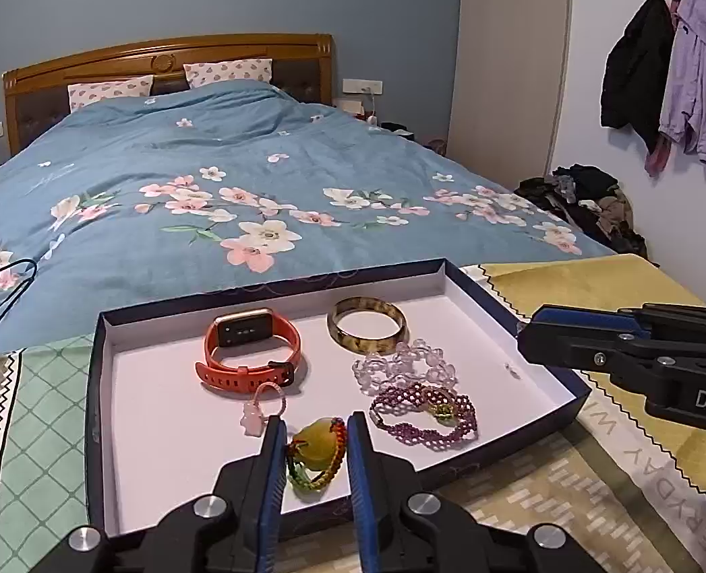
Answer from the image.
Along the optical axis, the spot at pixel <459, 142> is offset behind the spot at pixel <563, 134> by seven hundred seventy-two millimetres.
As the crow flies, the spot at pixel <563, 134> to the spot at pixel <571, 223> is six hundred ten millimetres.
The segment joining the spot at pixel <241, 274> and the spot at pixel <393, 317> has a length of two hundred thirty-seven millimetres.
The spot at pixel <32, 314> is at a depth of three hundred eighty-five millimetres.
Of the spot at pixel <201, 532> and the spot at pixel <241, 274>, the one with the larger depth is the spot at pixel <241, 274>.
